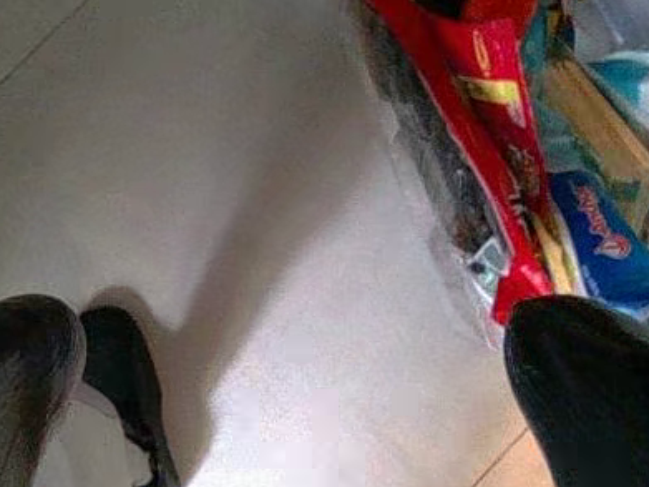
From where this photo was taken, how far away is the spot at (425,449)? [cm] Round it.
Roughly 65 cm from the viewpoint.

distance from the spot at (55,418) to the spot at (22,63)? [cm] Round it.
It comes to 57 cm.

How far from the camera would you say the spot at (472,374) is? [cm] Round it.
Maybe 65 cm.

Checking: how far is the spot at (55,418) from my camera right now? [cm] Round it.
About 9 cm.

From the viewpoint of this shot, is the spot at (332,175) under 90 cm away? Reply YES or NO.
YES

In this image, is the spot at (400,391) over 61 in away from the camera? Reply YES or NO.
NO

